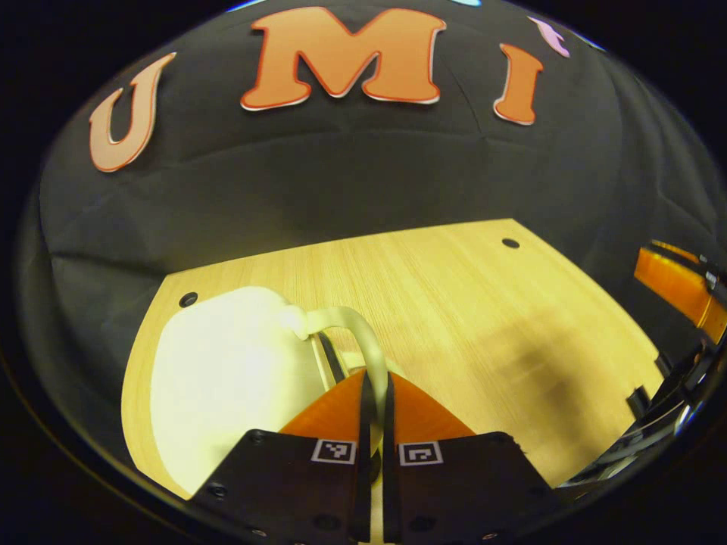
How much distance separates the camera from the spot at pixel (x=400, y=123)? 411 millimeters
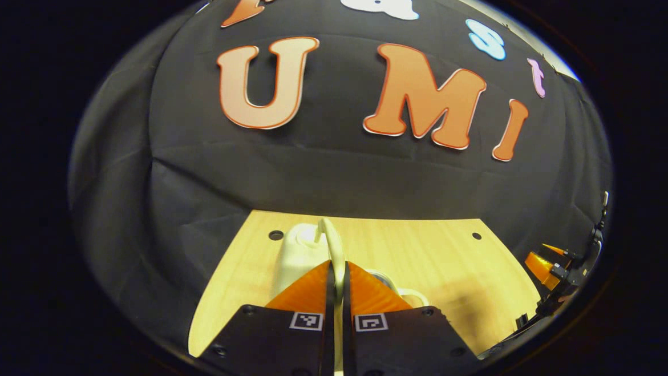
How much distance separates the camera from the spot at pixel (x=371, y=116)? 473 millimeters
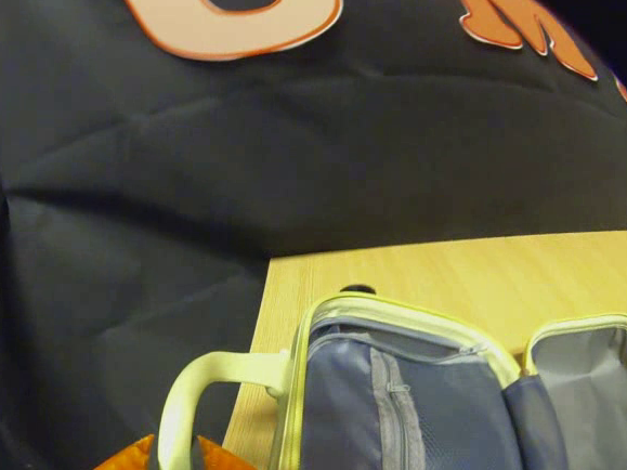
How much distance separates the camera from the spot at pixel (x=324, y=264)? 601 millimeters
